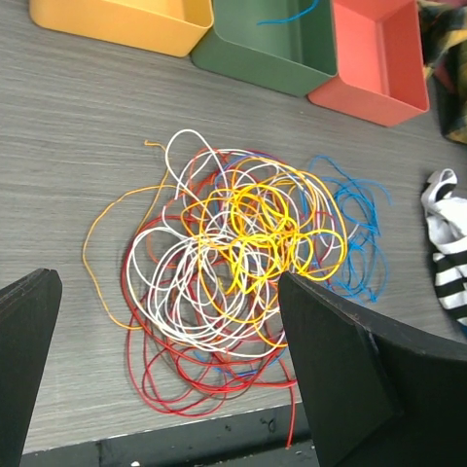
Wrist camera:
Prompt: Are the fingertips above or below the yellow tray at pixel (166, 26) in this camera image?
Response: The fingertips appear below the yellow tray at pixel (166, 26) in the camera image.

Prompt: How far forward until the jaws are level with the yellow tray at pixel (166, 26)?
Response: 33.4 cm in the pointing direction.

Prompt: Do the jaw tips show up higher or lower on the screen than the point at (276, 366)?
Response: The jaw tips are higher in the picture.

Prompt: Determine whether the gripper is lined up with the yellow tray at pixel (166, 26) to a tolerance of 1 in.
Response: no

